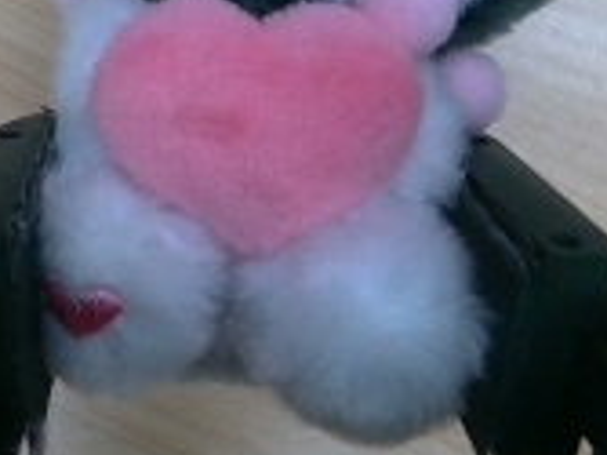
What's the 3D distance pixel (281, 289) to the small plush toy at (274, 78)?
18 mm
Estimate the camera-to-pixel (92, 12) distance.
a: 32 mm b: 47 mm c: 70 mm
c
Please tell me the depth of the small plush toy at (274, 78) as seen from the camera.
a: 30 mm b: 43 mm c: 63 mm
c
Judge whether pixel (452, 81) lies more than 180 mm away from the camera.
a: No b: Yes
a
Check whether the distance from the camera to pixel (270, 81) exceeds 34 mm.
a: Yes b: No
a
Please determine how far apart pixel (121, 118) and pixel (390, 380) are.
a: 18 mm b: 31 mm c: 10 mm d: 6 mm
b
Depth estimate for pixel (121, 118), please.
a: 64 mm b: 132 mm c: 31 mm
a
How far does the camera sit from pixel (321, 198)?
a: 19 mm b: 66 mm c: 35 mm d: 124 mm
b
